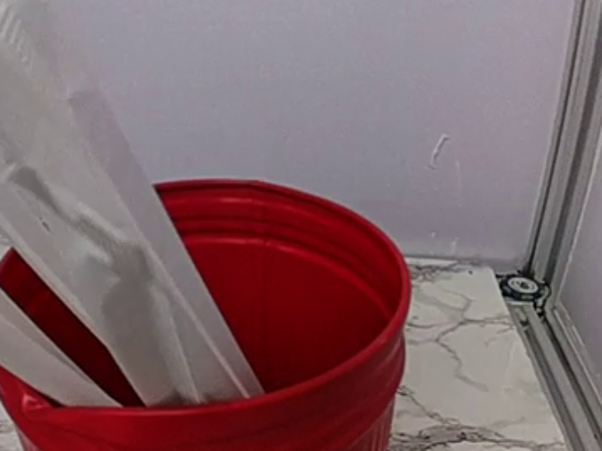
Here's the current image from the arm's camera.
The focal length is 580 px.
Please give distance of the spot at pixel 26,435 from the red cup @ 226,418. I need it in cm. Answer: 4.8
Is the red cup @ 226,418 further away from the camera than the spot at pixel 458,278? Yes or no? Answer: No.
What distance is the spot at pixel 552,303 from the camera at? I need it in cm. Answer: 46.6
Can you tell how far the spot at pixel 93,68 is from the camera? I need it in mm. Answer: 459
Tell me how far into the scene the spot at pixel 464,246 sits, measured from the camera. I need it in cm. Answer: 50.3
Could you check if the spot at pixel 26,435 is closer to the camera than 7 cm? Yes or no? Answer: No.
